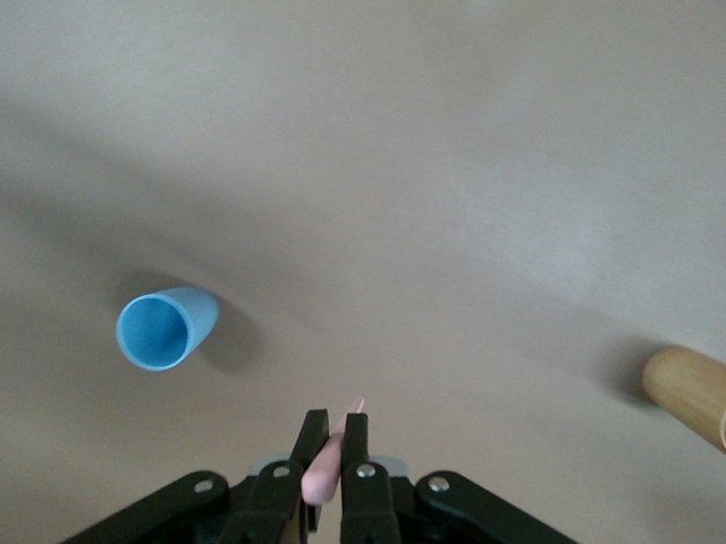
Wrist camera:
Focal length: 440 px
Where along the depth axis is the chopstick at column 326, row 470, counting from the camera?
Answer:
approx. 11.8 centimetres
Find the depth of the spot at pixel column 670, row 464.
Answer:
approx. 53.9 centimetres
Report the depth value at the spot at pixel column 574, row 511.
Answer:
approx. 55.6 centimetres
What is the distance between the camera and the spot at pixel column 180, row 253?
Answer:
approx. 53.3 centimetres
